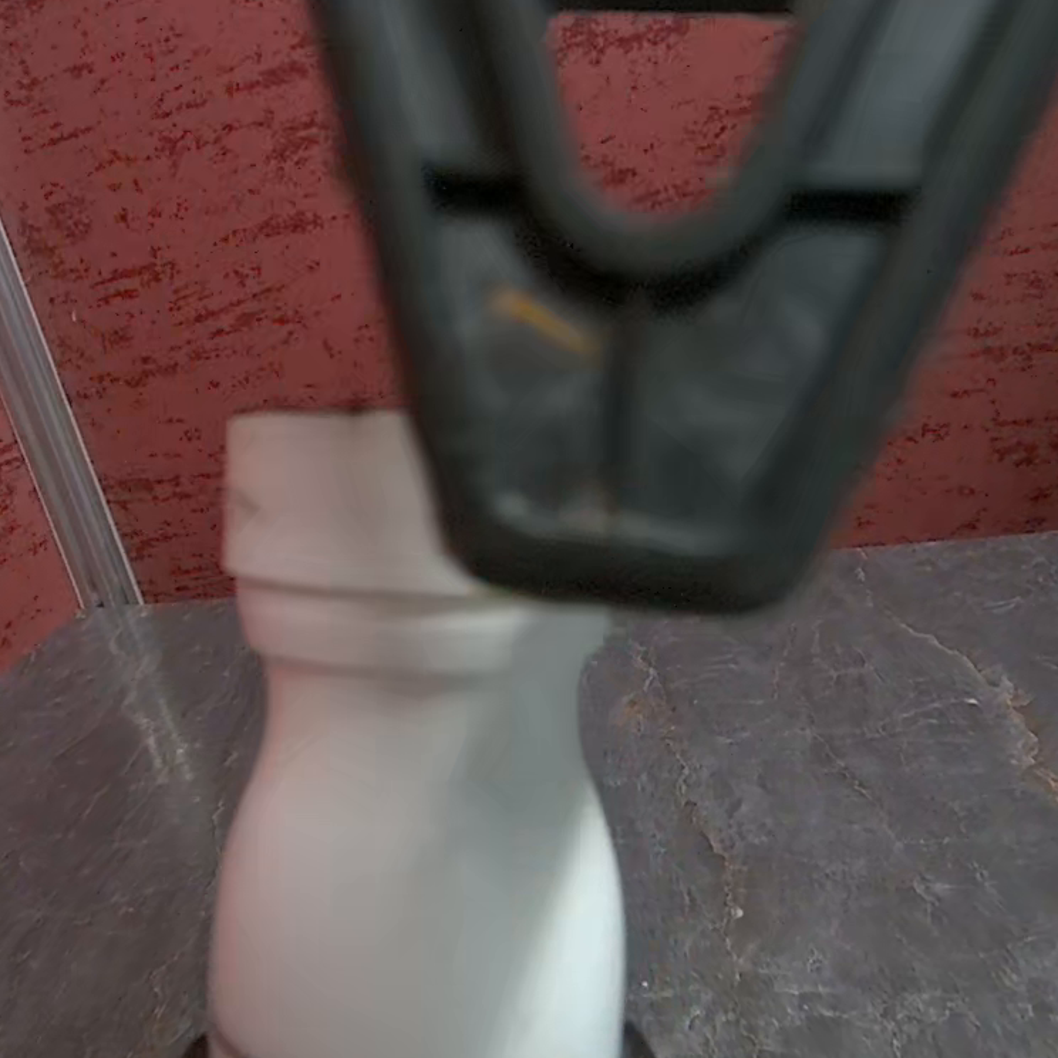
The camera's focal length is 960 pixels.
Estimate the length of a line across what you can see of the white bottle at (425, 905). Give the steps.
Real size: about 3.1 cm
Edge pixels: (217, 903), (621, 908)
Size in pixels = sqrt((621 - 217)^2 + (908 - 903)^2) = 404 px
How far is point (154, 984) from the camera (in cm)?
36.1
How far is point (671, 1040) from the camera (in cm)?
28.4
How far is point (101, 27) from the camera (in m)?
0.62
